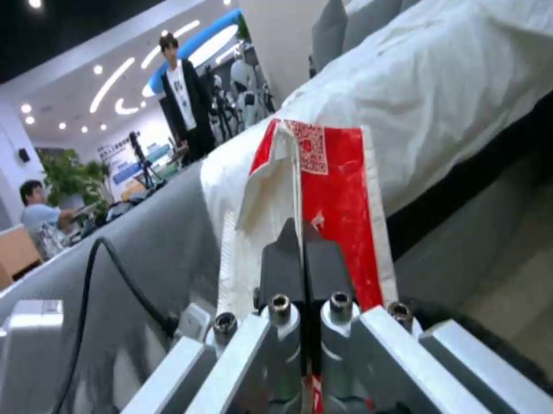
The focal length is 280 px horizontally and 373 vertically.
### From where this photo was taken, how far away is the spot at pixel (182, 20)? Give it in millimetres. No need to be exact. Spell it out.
four thousand six hundred sixty-four millimetres

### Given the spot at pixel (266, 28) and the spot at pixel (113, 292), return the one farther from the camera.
the spot at pixel (266, 28)

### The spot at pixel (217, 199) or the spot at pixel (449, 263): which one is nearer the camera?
the spot at pixel (217, 199)

